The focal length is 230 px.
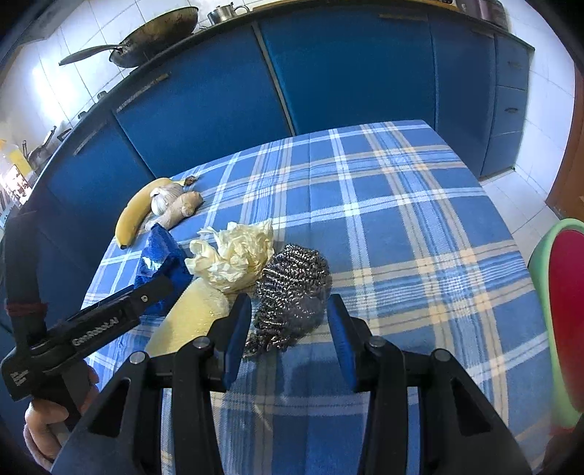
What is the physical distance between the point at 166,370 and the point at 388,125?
35.7cm

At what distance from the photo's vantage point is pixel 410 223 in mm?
165

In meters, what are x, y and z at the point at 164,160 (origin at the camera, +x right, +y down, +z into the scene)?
(-0.322, -0.207, 0.478)

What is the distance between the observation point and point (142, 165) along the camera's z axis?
468 mm

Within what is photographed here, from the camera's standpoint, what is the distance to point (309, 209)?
20.7cm

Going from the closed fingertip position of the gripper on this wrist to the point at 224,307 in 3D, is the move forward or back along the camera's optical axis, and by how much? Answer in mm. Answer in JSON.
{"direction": "forward", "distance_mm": 24}

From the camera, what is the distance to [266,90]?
0.417 metres

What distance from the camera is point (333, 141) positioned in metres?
0.277

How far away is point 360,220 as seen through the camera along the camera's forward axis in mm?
182

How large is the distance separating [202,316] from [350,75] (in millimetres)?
562

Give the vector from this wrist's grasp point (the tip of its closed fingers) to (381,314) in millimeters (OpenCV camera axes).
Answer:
(58, 11, 2)

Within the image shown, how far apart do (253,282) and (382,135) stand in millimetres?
248

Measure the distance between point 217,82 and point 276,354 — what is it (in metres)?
0.507

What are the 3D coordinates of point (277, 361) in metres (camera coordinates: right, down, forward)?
(-0.009, 0.078, 0.131)

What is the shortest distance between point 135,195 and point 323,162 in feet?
0.999

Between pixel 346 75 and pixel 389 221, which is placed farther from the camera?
pixel 346 75

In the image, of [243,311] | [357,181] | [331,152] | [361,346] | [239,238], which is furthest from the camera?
[331,152]

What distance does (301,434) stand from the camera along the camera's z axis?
0.096 metres

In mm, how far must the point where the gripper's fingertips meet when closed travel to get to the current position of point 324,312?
23

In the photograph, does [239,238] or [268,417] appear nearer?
[268,417]

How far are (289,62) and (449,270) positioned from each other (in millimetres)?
492

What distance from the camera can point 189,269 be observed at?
0.473ft

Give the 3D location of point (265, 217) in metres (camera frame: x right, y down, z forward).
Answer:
(-0.024, -0.023, 0.218)

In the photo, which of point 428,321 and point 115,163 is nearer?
point 428,321

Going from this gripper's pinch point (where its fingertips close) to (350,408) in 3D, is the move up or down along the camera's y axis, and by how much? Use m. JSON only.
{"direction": "down", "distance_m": 0.060}

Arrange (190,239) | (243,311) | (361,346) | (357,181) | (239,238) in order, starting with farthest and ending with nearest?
(190,239) → (357,181) → (239,238) → (243,311) → (361,346)

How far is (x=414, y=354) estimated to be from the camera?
7.2cm
